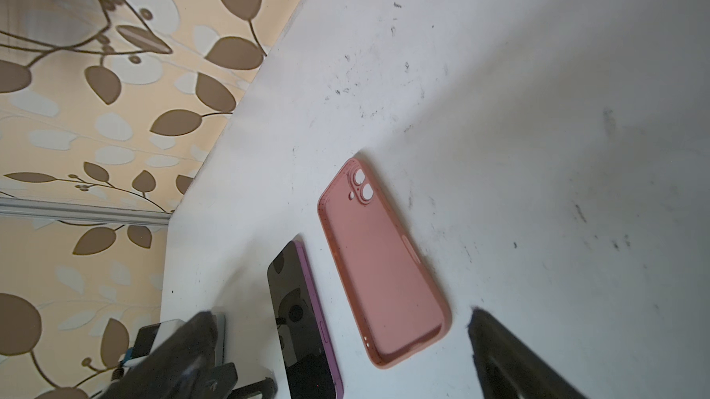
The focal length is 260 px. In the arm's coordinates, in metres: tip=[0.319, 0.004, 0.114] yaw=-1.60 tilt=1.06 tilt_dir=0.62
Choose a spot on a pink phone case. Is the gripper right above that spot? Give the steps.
Pink phone case: pixel (398, 305)
Spot straight below the gripper: (463, 304)
Error right in the image ≈ -0.046 m
Error up in the image ≈ -0.004 m
Image right, in the arm's axes = (cos(yaw), sin(yaw)) = (cos(-1.60), sin(-1.60)) = (-0.029, -1.000)
Image up, in the arm's axes = (-sin(yaw), cos(yaw)) = (1.000, -0.029)
Move = error right × image right + error up × image up = -0.046 × (-0.029, -1.000) + (-0.004) × (1.000, -0.029) = (-0.003, 0.046) m
New position = tip + move = (0.319, 0.004) + (-0.003, 0.046) = (0.316, 0.050) m
Distance to move = √((-0.003)² + 0.046²) = 0.046 m
Lined up (within 0.02 m)? 0.046 ≥ 0.02, so no
